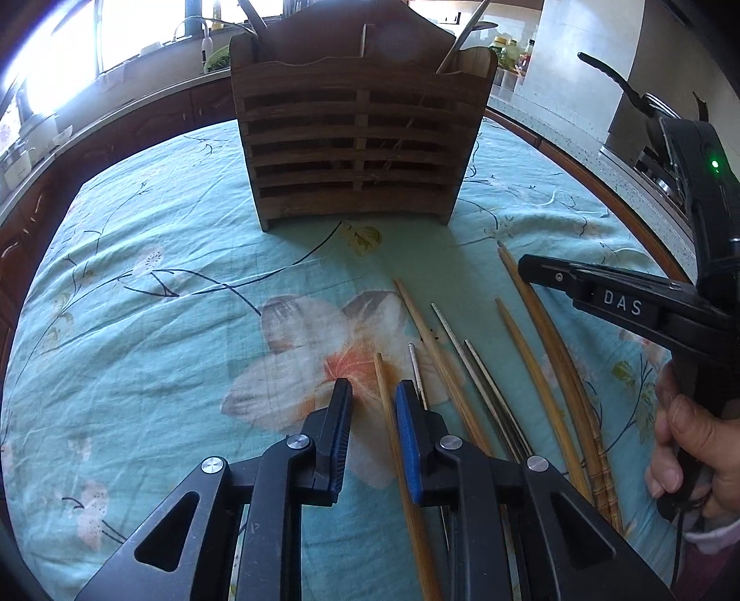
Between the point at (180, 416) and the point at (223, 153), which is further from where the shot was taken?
The point at (223, 153)
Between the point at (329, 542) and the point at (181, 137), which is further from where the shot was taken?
The point at (181, 137)
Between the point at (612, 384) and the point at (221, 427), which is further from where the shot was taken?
The point at (612, 384)
